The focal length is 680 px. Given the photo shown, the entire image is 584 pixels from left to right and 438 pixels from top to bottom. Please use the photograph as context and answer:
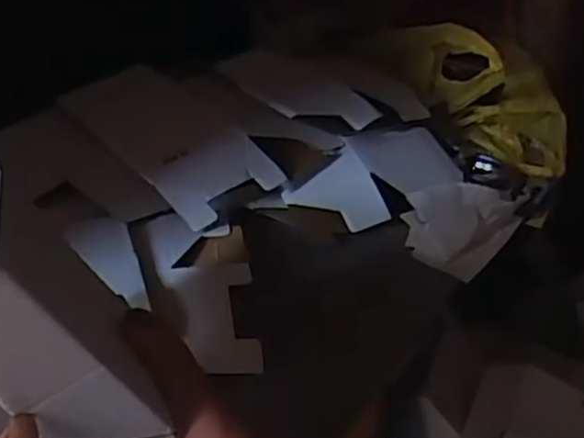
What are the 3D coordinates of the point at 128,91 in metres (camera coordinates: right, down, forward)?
(-0.171, -0.132, 0.717)

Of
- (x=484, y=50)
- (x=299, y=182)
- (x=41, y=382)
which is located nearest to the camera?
(x=41, y=382)

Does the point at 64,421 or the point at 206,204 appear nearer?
the point at 64,421

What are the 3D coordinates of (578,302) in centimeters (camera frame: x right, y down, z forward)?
(39.0, 11.4, 91.7)

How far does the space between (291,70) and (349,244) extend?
26.3 cm

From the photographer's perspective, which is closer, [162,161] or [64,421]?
[64,421]

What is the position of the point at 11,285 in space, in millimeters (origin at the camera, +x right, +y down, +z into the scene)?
(-98, 23, 235)

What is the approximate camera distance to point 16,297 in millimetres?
238

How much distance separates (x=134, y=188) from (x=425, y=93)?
0.401m

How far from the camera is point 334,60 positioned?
0.819m

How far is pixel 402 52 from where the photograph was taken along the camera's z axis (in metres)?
0.816

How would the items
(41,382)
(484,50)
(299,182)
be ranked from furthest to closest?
(484,50) > (299,182) > (41,382)

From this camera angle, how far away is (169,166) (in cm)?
63.7

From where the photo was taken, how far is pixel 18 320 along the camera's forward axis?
0.242 meters

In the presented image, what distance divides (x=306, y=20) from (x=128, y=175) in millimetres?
404

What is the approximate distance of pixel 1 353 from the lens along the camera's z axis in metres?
0.248

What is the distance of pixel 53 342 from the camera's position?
0.252 meters

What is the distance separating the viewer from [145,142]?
0.656 meters

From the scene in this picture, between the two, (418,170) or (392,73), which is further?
(392,73)

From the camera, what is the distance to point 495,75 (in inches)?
29.94

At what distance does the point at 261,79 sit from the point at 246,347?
0.372 m

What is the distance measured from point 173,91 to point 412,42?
0.955 feet

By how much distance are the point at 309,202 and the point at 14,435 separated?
1.435 ft
